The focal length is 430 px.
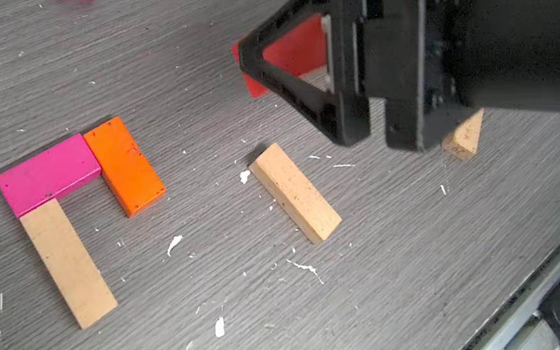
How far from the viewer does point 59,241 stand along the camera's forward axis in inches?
9.30

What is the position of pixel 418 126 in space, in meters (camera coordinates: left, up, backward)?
(-0.046, 0.016, -0.165)

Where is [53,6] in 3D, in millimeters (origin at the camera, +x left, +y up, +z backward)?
(173, 123, -301)

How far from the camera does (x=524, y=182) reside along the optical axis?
1.502 ft

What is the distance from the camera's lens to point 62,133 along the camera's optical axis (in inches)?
10.72

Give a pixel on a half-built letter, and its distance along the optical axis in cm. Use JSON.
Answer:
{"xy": [48, 175], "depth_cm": 24.5}

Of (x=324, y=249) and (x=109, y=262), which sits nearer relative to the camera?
(x=109, y=262)

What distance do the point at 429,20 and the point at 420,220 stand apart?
0.827 ft

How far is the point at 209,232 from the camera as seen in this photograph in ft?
0.979

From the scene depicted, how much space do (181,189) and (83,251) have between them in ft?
0.272

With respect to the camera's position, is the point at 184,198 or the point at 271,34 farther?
the point at 184,198

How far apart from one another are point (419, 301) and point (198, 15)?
279 mm

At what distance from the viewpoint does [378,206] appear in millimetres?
373

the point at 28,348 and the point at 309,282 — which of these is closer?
the point at 28,348

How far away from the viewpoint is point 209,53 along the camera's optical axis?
1.150ft

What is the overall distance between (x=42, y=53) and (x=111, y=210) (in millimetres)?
123

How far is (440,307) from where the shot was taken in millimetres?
367

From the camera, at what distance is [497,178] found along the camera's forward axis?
1.460 feet
